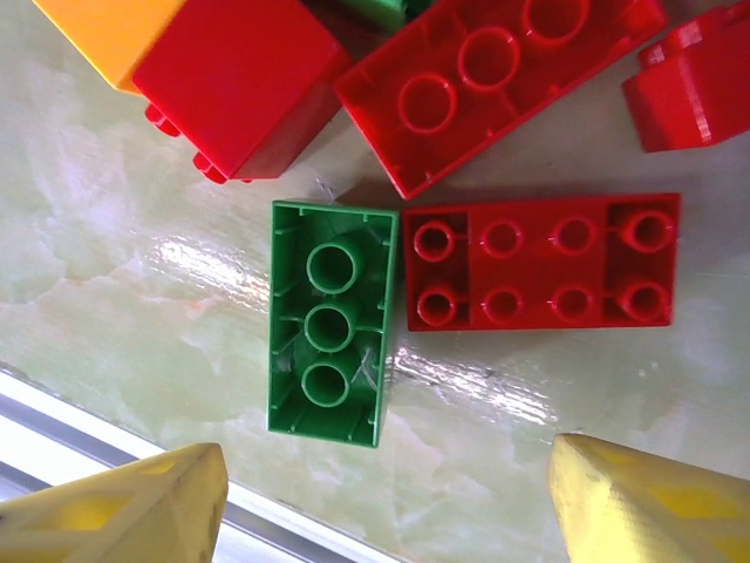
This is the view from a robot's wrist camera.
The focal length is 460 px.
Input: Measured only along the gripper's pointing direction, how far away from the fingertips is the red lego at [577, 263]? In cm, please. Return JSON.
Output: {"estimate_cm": 3.1}
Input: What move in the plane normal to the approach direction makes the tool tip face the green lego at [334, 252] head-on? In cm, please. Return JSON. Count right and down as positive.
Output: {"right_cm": -1.4, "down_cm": -2.7}
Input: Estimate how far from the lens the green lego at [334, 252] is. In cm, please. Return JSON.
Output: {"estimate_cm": 12.4}
